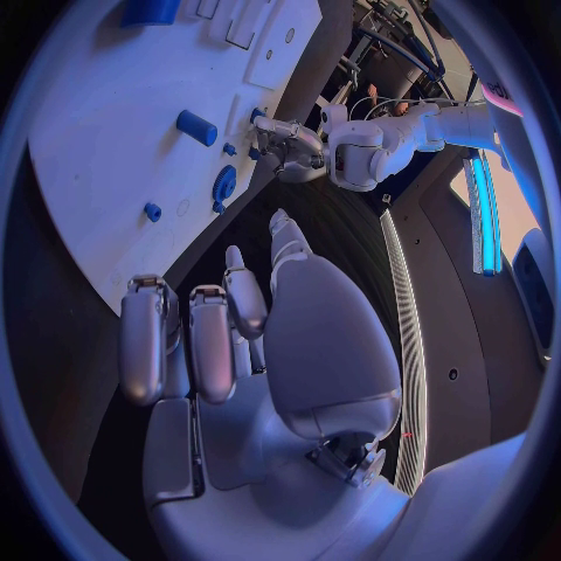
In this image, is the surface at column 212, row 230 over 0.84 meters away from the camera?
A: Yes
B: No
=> B
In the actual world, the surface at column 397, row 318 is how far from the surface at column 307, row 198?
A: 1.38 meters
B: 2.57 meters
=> A
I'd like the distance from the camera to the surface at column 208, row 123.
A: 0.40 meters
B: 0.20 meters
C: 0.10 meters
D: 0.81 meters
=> C
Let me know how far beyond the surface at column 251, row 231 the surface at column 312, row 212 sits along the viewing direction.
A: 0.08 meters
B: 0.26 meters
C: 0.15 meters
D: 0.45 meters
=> D
